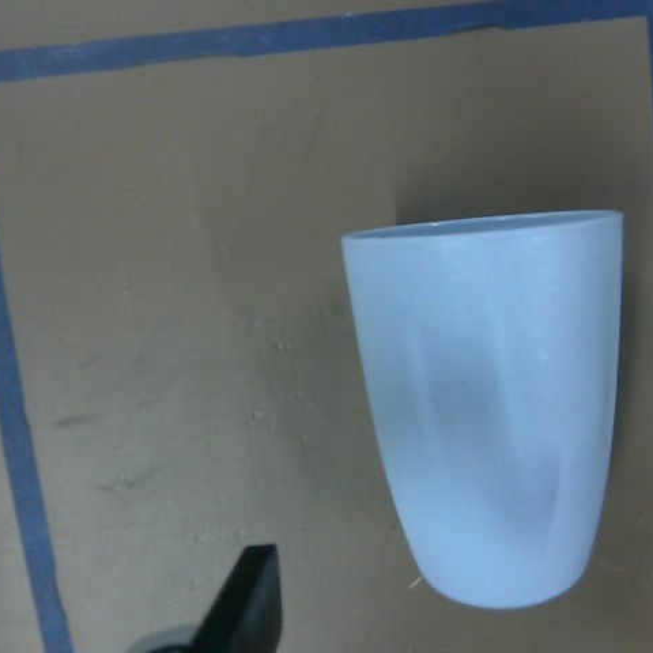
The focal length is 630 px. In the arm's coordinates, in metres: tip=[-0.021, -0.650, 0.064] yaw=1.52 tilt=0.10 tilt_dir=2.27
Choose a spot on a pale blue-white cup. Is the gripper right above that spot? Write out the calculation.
Pale blue-white cup: at (491, 410)
Going straight down, the gripper lands at: (459, 533)
Error right in the image ≈ 0.008 m
Error up in the image ≈ 0.035 m
Image right, in the arm's axes = (cos(yaw), sin(yaw)) = (cos(1.52), sin(1.52)) = (0.051, 0.999)
Image up, in the arm's axes = (-sin(yaw), cos(yaw)) = (-0.999, 0.051)
Move = error right × image right + error up × image up = 0.008 × (0.051, 0.999) + 0.035 × (-0.999, 0.051) = (-0.035, 0.010) m
Goal = tip + move = (-0.021, -0.650) + (-0.035, 0.010) = (-0.056, -0.640) m
Length of the move = √((-0.035)² + 0.010²) = 0.036 m
Lined up (within 0.02 m)? 0.036 ≥ 0.02, so no
